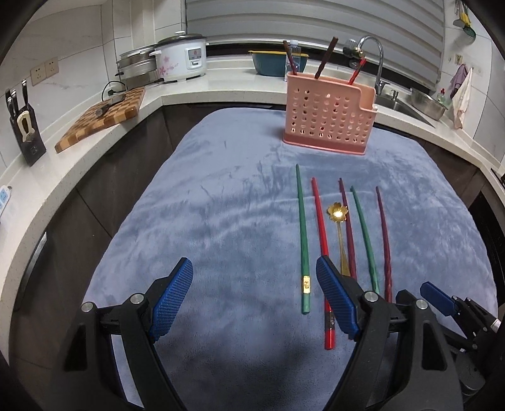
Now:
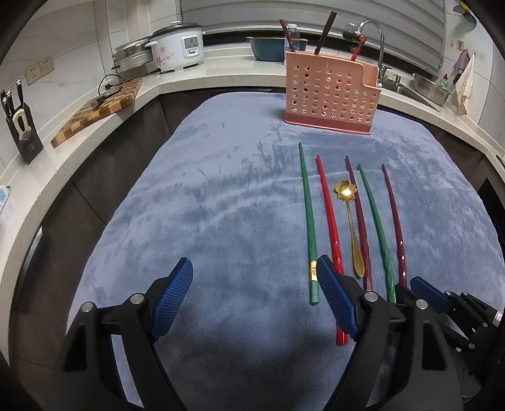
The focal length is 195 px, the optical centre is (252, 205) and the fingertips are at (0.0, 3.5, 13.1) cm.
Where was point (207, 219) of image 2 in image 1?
[212, 236]
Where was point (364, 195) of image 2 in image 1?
[355, 216]
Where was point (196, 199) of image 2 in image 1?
[201, 217]
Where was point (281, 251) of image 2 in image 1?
[277, 266]
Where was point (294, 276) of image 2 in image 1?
[288, 288]
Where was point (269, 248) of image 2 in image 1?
[266, 264]
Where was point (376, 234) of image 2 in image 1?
[365, 251]
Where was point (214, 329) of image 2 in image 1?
[217, 334]
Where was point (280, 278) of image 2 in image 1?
[276, 290]
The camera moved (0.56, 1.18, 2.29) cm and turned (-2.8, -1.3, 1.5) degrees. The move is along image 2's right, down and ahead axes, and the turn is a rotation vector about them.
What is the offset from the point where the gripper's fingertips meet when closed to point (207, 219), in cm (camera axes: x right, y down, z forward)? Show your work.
Match in image 1: (212, 236)
Lens distortion: too large to triangulate
Estimated depth: about 20.0 cm
Right of the camera = (x - centre x) * depth / focal length = (207 - 252) * 20.0 / 195 = -4.6 cm
Down from the camera = (y - centre y) * depth / focal length = (219 - 205) * 20.0 / 195 = 1.4 cm
Offset = (right, down, depth) - fingertips = (-4.6, 1.4, 20.0) - (0.0, 3.5, 13.1) = (-4.6, -2.1, 6.9) cm
Between the fingers? no
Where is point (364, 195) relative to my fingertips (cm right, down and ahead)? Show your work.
Match in image 1: (355, 216)
Lens distortion: too large to triangulate
Estimated depth: about 21.6 cm
Right of the camera: about 14.0 cm
Down from the camera: about -1.2 cm
Offset = (right, down, depth) - fingertips = (14.0, -1.2, 21.6) - (0.0, 3.5, 13.1) = (14.0, -4.7, 8.5) cm
Between the fingers? no
